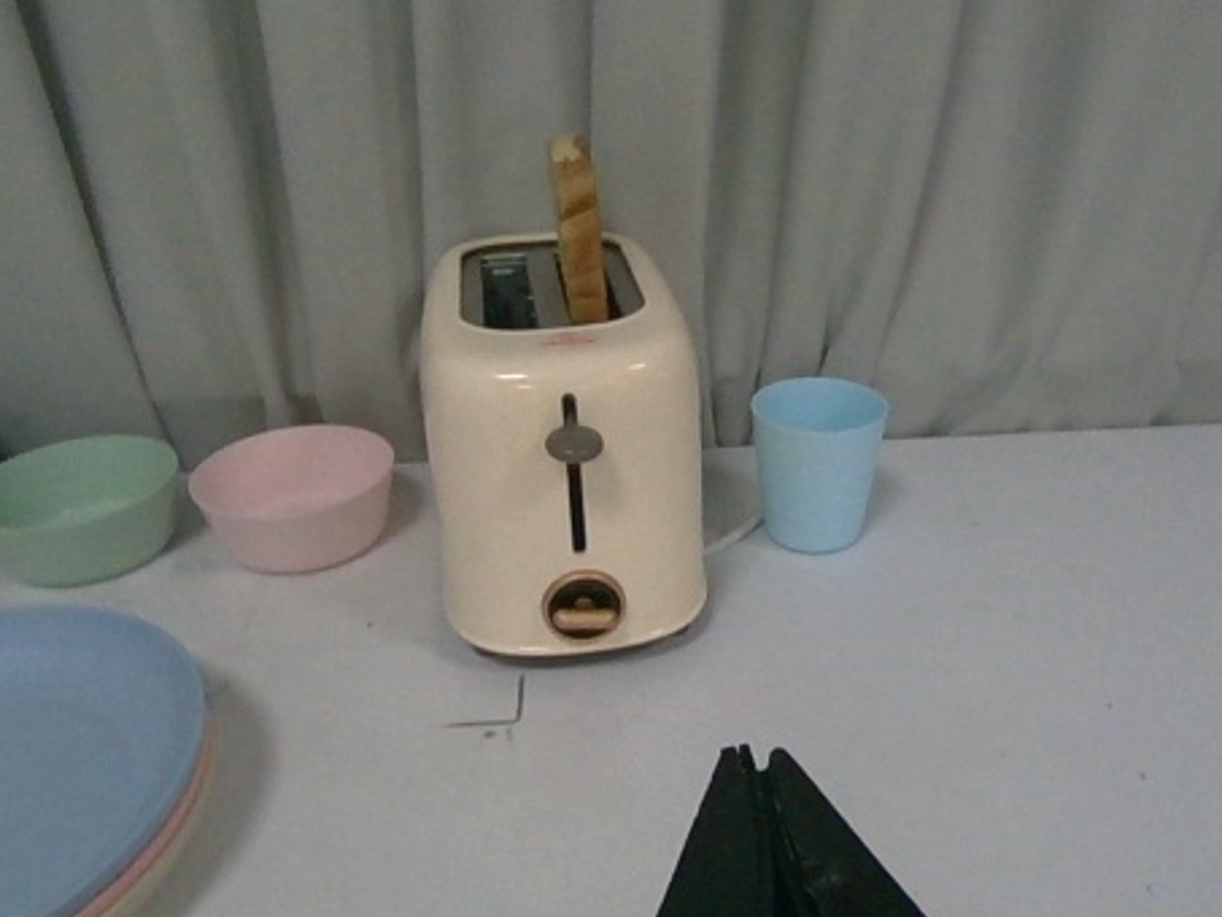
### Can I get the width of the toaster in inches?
roughly 4.8 in

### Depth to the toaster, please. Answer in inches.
roughly 18.4 in

